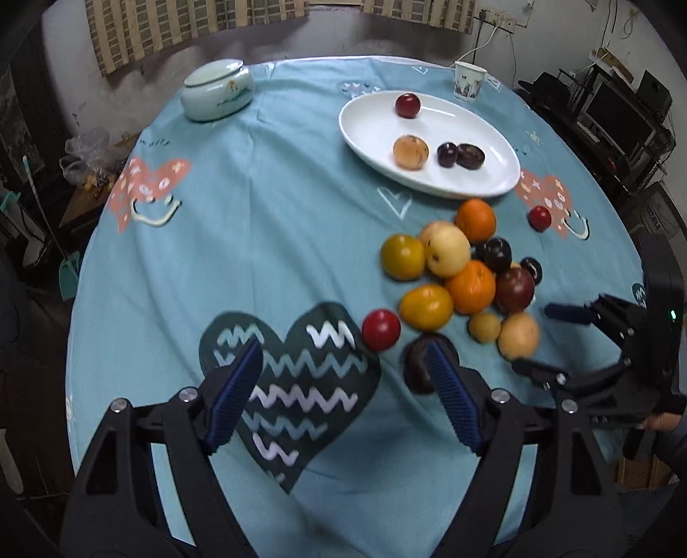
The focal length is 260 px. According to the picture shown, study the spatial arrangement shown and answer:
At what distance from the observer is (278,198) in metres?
0.26

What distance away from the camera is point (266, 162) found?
292 millimetres

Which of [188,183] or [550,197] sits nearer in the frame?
[188,183]

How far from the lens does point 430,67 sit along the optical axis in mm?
500

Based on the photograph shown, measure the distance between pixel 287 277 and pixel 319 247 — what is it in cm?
4.1

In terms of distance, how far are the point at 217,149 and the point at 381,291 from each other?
29.1 centimetres

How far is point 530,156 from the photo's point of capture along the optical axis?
0.35 metres

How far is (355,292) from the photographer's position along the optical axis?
0.22m

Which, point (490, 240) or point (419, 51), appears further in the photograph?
point (419, 51)

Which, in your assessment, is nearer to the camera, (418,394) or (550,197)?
(418,394)

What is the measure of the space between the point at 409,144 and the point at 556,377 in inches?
10.49

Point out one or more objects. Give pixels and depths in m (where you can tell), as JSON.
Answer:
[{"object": "dark fruit", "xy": [418, 365]}, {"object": "white oval plate", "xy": [373, 125], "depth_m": 0.333}, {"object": "paper cup", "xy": [469, 80], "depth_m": 0.390}, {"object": "pale green lidded jar", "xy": [216, 89], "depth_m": 0.303}, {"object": "red tomato", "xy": [380, 329], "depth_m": 0.184}]

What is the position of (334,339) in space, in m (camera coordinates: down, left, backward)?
(0.052, 0.007, -0.200)

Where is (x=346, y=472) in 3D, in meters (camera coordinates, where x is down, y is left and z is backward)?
(0.144, -0.002, -0.151)

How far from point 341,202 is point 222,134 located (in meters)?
0.23

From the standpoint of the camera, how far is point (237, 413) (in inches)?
3.27

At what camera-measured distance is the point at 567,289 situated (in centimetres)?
23.3

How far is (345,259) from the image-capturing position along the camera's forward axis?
234 millimetres
